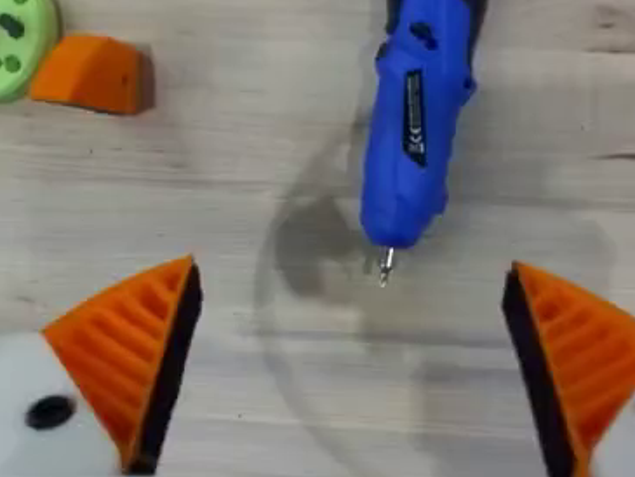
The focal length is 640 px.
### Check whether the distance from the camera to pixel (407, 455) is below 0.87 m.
Yes.

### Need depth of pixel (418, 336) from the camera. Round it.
0.39 m.

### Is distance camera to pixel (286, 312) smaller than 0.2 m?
No.

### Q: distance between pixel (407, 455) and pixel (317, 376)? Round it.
0.08 m.

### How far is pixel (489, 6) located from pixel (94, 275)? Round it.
0.29 m.

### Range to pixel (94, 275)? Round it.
0.40 m.

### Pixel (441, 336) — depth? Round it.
0.39 m.

